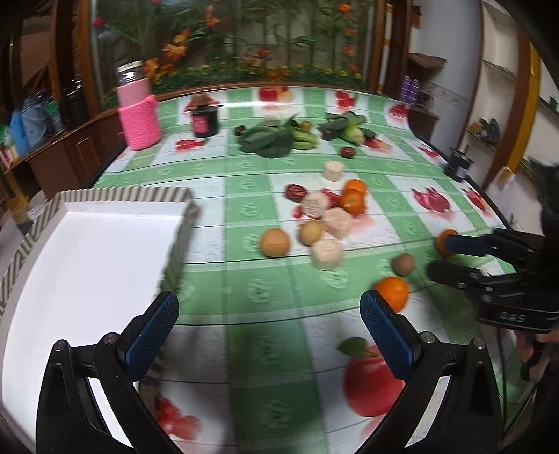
**Question:** Compute the depth of the spot at (426, 367) in camera coordinates. In millimeters, please. Answer in JSON.
**Answer:** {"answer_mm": 44}

**Question:** In three-dimensional space, how far apart are the spot at (120, 322) and the white tray at (94, 251)? In millimeters, please. Answer in JSON.
**Answer:** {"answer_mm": 96}

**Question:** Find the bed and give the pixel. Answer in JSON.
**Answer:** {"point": null}

